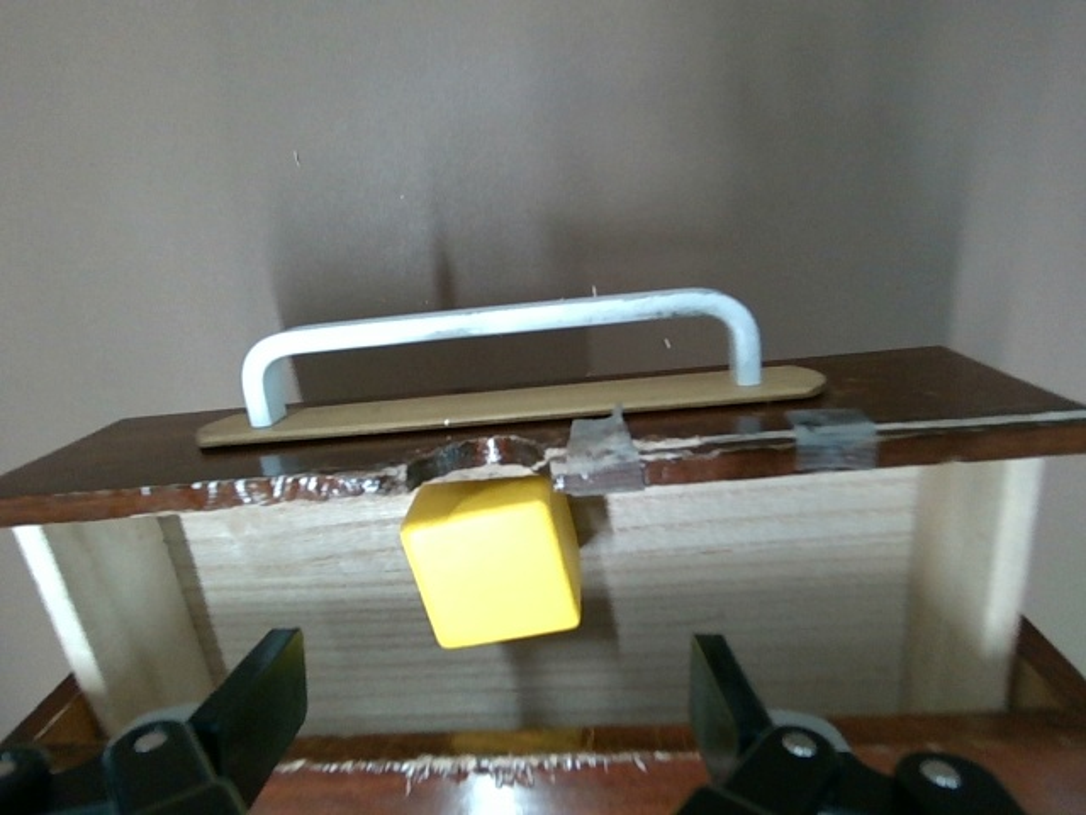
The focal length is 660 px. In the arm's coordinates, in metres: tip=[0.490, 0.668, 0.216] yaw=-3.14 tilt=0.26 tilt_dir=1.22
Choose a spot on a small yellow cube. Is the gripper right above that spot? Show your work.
Small yellow cube: at (494, 557)
Where the gripper would land: (524, 548)
Error right in the image ~ -0.010 m
Error up in the image ~ -0.003 m
Image right, in the arm's axes = (cos(yaw), sin(yaw)) = (cos(-3.14), sin(-3.14)) = (-1.000, -0.002)
Image up, in the arm's axes = (-sin(yaw), cos(yaw)) = (0.002, -1.000)
Move = error right * image right + error up * image up = -0.010 * (-1.000, -0.002) + (-0.003) * (0.002, -1.000) = (0.010, 0.003) m
New position = tip + move = (0.490, 0.668) + (0.010, 0.003) = (0.500, 0.671) m
Length of the move = sqrt(0.010**2 + 0.003**2) = 0.010 m
Lined up (within 0.02 m)? 0.010 < 0.02, so yes
